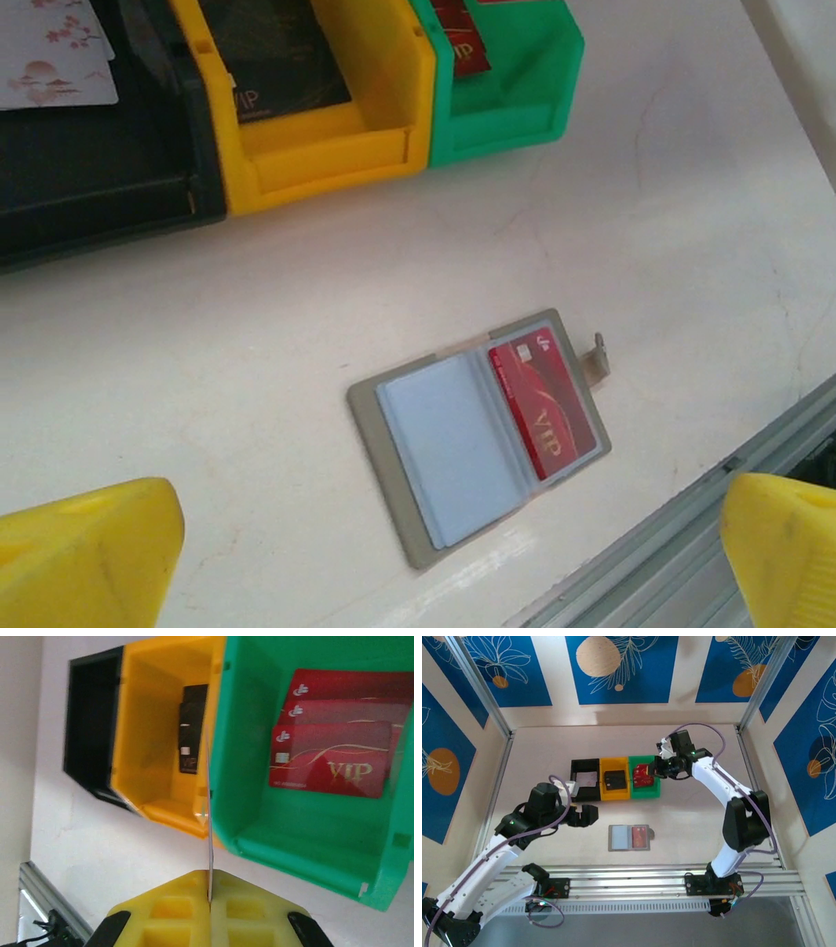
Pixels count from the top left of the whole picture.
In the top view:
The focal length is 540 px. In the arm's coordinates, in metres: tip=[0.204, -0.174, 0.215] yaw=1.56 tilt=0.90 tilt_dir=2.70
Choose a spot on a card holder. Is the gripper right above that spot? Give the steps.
Card holder: at (448, 447)
Where the gripper would land: (261, 501)
Offset right in the image ≈ 0.100 m
Offset up in the image ≈ 0.028 m
Image right, in the arm's axes = (cos(yaw), sin(yaw)) = (cos(1.56), sin(1.56)) = (0.011, 1.000)
Image up, in the arm's axes = (-sin(yaw), cos(yaw)) = (-1.000, 0.011)
Move = offset right × image right + offset up × image up = 0.100 × (0.011, 1.000) + 0.028 × (-1.000, 0.011) = (-0.027, 0.100) m
Target = tip + move = (0.204, -0.174) + (-0.027, 0.100) = (0.177, -0.074) m
Distance to move = √((-0.027)² + 0.100²) = 0.104 m
Lined up (within 0.02 m)? 0.104 ≥ 0.02, so no
